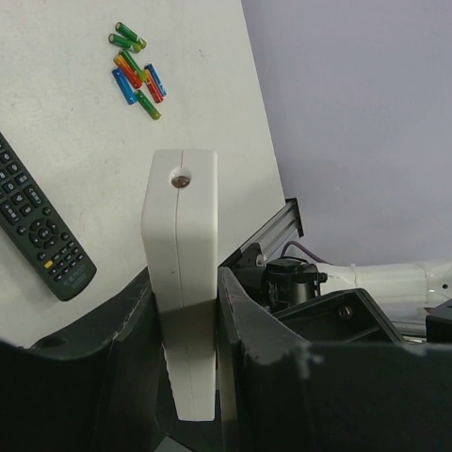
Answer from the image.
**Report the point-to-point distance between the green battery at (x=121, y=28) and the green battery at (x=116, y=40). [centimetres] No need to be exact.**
Around 2 cm, point to point.

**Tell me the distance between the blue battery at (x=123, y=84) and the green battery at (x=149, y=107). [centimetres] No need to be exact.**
It's about 5 cm.

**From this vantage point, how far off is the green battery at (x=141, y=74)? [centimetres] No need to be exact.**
The green battery at (x=141, y=74) sits about 45 cm away.

